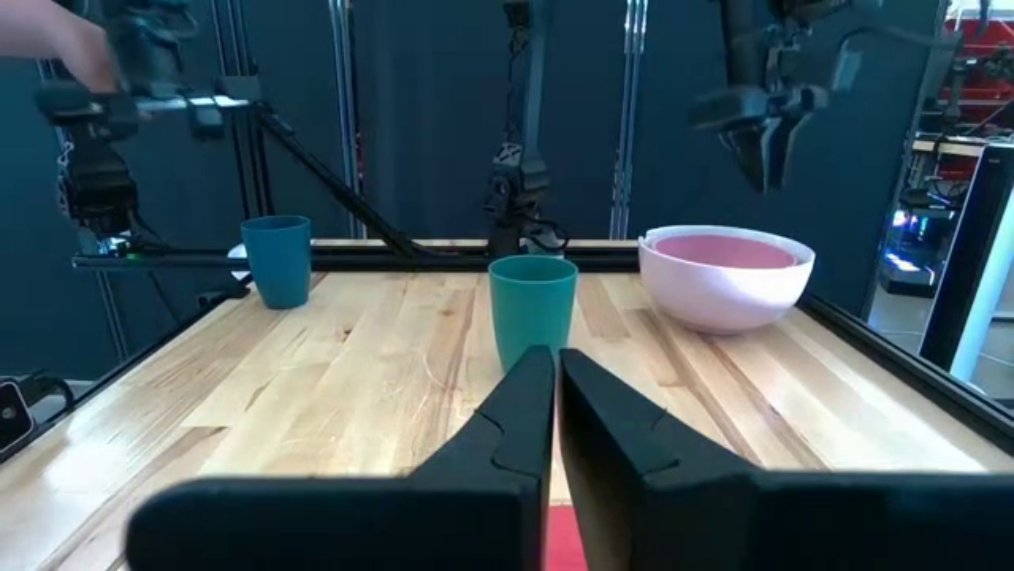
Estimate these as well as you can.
Looking at the pale pink bowl, how wide is it? Give it in inches. A rough figure will do. -> Maybe 7 inches.
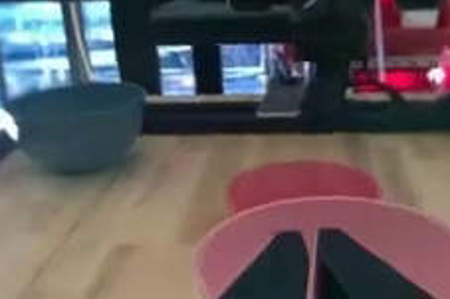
Looking at the grey-blue bowl at (76,119), how wide is it? Give it in inches. A rough figure will do. -> Maybe 5 inches.
